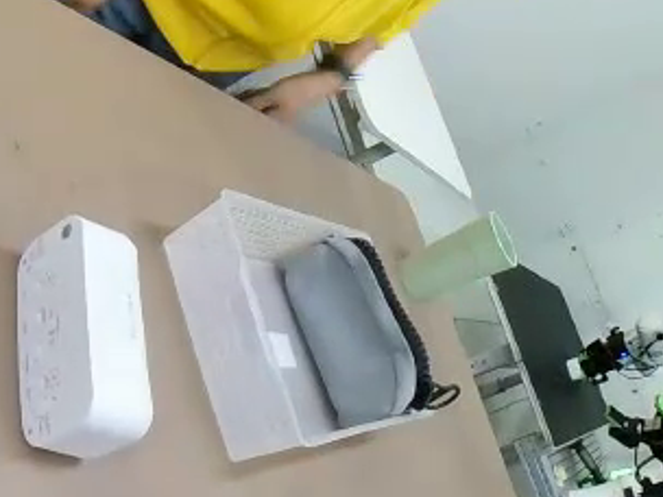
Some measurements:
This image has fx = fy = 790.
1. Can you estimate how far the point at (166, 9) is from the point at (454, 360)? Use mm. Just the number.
682
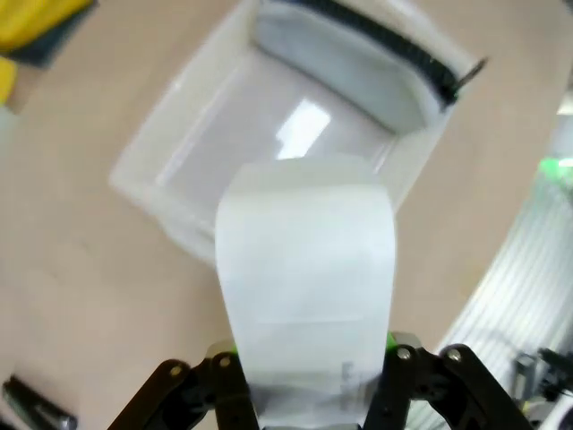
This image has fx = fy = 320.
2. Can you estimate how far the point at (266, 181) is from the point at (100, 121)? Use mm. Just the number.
302
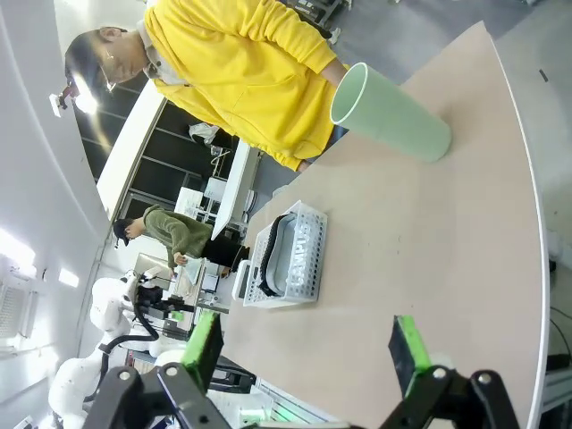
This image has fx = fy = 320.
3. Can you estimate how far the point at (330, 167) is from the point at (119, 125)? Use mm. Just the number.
6291
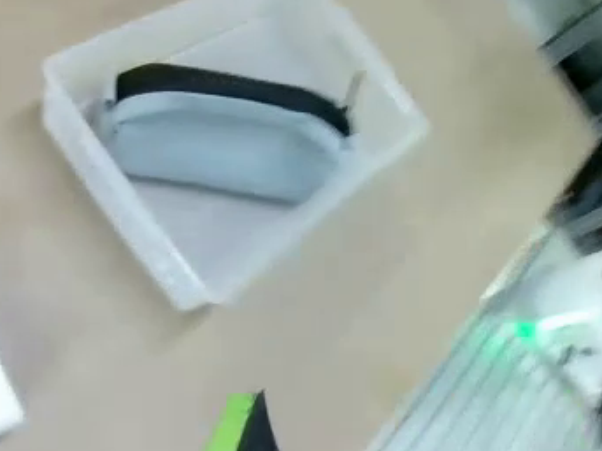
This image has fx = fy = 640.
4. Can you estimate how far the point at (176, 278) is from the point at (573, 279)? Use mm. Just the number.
624
